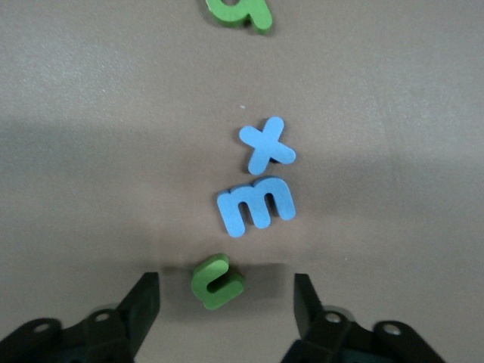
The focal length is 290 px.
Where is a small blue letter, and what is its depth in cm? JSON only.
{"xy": [249, 194], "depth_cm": 14.4}
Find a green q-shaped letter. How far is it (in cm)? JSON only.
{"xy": [231, 15], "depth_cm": 13.0}
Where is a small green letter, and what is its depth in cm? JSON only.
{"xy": [215, 287], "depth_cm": 15.7}
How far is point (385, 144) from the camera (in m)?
0.15
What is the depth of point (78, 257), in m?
0.15
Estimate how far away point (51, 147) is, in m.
0.14
